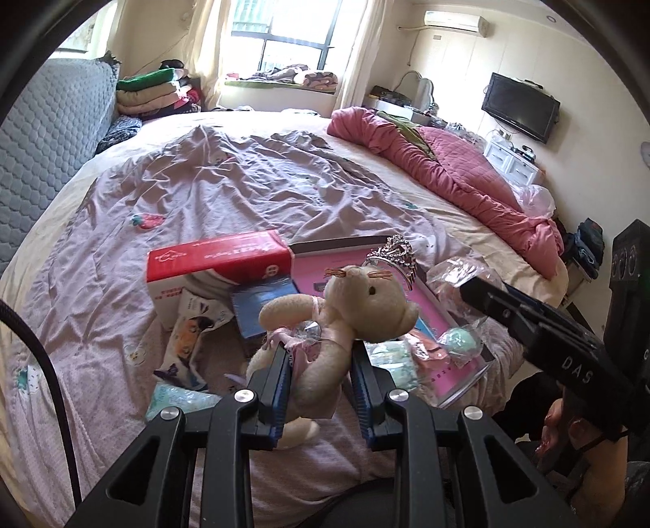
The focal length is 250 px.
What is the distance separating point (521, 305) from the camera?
0.358ft

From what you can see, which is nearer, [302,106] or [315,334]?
[315,334]

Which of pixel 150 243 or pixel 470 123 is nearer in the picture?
pixel 150 243

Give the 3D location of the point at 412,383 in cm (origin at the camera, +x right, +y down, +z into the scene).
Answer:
(9.0, 10.0, 22.5)

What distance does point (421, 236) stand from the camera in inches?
21.22

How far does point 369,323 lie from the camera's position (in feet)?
0.366

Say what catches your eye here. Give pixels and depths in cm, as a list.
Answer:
- teddy bear [349,312]: 11.3 cm
- bed [226,190]: 50.7 cm

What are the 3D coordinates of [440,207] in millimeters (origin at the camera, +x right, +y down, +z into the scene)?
(395, -257, 746)

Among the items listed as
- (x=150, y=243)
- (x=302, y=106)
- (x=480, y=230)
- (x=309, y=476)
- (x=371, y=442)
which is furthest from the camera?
(x=302, y=106)

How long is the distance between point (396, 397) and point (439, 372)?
10.88 inches

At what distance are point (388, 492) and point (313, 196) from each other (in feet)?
1.964

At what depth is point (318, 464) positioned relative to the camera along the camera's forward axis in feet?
0.648

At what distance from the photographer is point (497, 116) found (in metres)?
1.538

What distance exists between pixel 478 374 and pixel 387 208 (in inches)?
18.26

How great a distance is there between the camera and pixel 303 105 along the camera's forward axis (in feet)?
8.046

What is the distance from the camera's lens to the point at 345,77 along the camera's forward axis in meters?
2.266

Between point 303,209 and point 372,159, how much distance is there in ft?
2.071

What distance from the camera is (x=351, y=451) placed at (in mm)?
211
